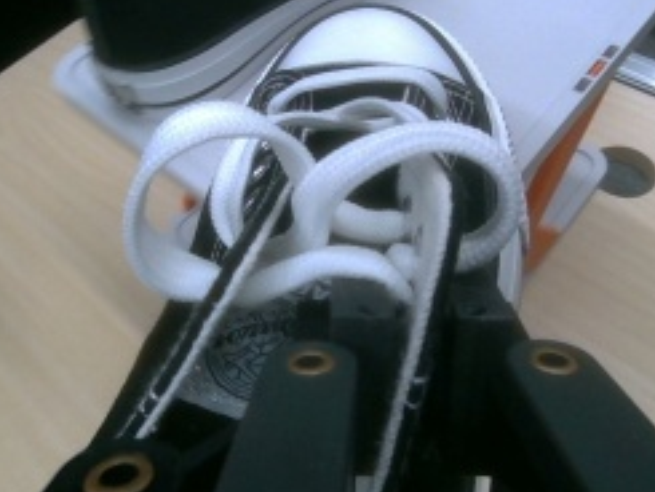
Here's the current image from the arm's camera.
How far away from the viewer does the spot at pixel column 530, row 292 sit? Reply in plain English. From the viewpoint of this photo, the spot at pixel column 530, row 292 is 38.7 cm away.
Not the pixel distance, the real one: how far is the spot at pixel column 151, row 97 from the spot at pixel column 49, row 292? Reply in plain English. Measured point to point, the spot at pixel column 151, row 97 and the spot at pixel column 49, row 292 are 24.6 cm apart.
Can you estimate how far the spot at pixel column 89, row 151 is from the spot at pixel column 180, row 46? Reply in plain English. The segment joining the spot at pixel column 180, row 46 and the spot at pixel column 89, row 151 has a length of 29.5 cm.
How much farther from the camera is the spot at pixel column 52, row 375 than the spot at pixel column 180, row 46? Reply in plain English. The distance from the camera to the spot at pixel column 52, row 375 exceeds that to the spot at pixel column 180, row 46 by 15.6 cm.
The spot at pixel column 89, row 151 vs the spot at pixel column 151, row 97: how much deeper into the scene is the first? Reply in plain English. The range offset of the spot at pixel column 89, row 151 beyond the spot at pixel column 151, row 97 is 24.7 cm.
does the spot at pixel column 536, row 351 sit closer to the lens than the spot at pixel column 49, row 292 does yep
